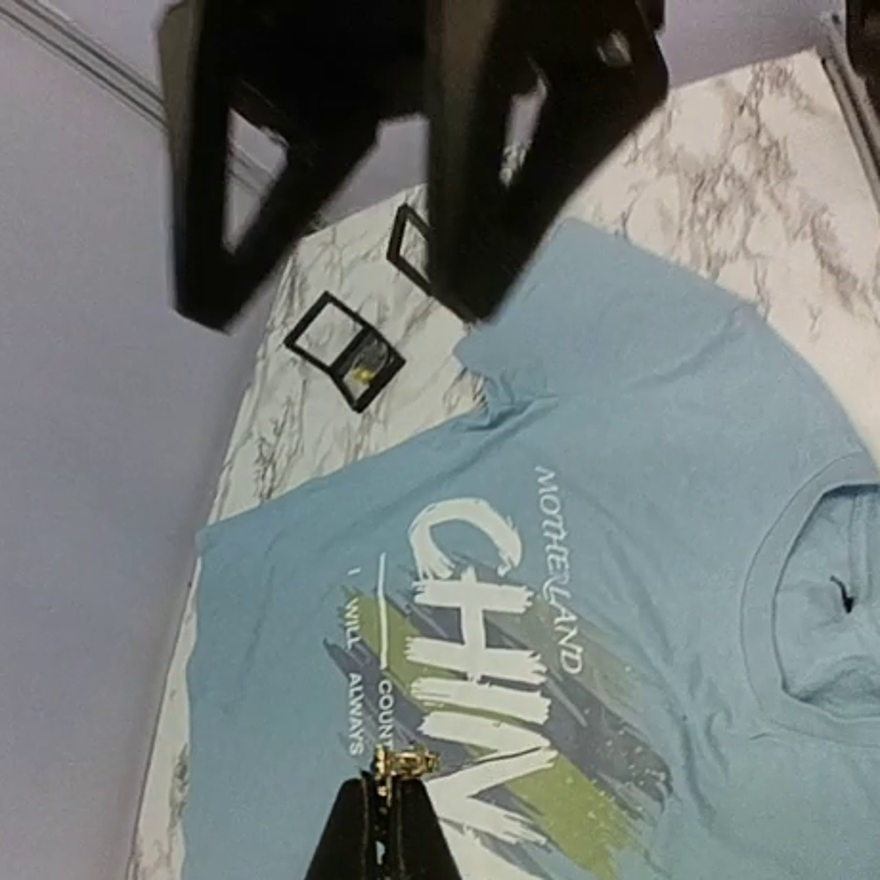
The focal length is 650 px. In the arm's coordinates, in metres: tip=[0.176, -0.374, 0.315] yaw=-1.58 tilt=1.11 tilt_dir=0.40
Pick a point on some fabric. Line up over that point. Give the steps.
Fabric: at (607, 592)
Spot straight below the gripper: (729, 778)
Gap right in the image ≈ -0.059 m
Gap up in the image ≈ 0.129 m
Image right, in the arm's axes = (cos(yaw), sin(yaw)) = (cos(-1.58), sin(-1.58)) = (-0.009, -1.000)
Image up, in the arm's axes = (-sin(yaw), cos(yaw)) = (1.000, -0.009)
Move = gap right * image right + gap up * image up = -0.059 * (-0.009, -1.000) + 0.129 * (1.000, -0.009) = (0.130, 0.058) m
Goal = tip + move = (0.176, -0.374) + (0.130, 0.058) = (0.306, -0.316) m
Distance to move = sqrt(0.130^2 + 0.058^2) = 0.142 m
Already lined up (within 0.02 m)? 0.142 >= 0.02, so no
